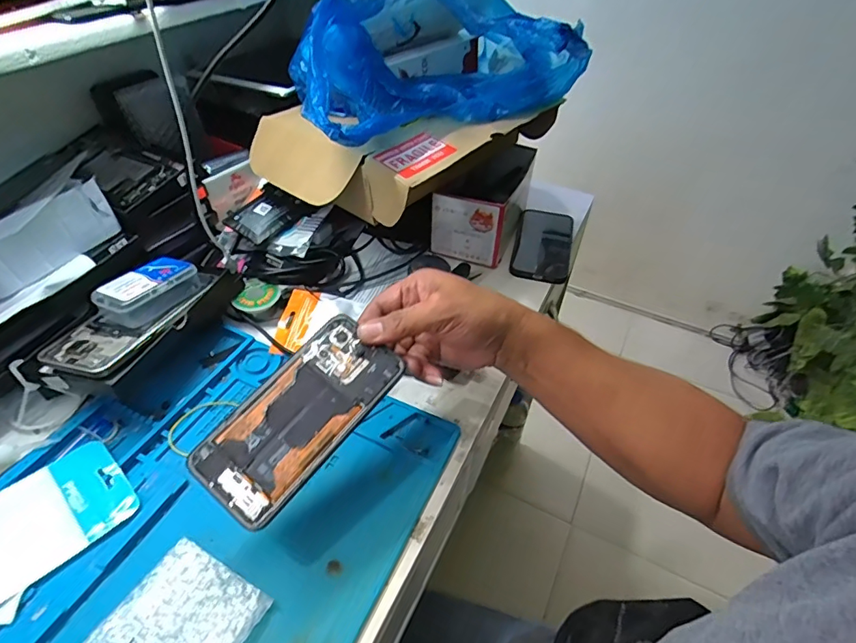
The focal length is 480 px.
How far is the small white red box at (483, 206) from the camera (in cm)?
66.1
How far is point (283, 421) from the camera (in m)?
0.359
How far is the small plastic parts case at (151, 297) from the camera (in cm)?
47.4
